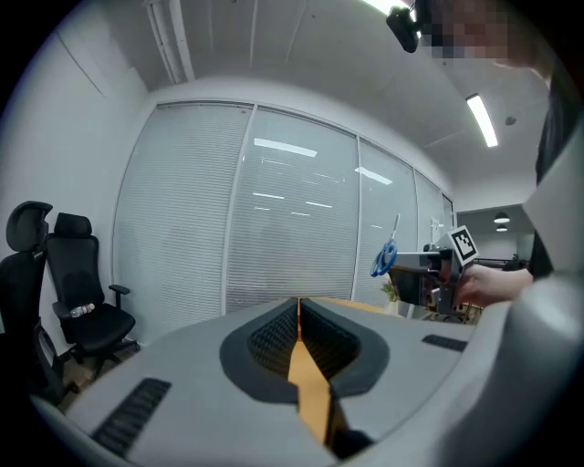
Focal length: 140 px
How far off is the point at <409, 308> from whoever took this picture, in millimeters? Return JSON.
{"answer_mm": 1291}
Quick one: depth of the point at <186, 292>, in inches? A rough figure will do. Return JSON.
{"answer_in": 32}
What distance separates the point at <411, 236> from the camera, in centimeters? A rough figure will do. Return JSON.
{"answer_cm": 141}
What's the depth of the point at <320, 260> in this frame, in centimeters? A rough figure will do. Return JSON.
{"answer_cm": 109}
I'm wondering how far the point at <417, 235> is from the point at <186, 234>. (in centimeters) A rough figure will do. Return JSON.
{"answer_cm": 246}
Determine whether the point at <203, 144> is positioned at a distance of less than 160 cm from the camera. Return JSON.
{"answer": true}
